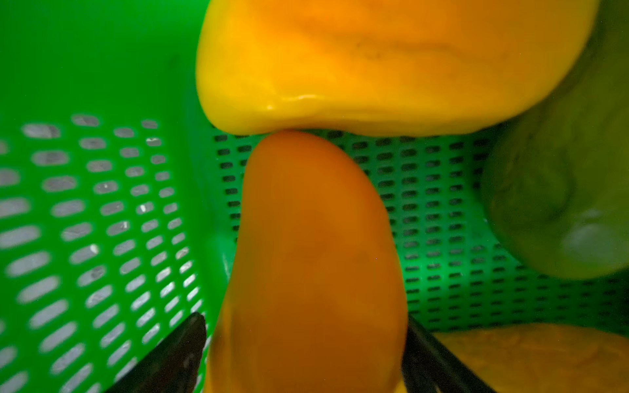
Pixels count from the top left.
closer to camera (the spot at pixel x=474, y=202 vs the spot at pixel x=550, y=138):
spot at pixel x=550, y=138
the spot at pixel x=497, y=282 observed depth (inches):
4.8
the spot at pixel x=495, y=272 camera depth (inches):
4.7
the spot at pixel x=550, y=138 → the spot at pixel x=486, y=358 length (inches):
3.9
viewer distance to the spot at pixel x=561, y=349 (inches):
4.2
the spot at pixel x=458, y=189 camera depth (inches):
4.4
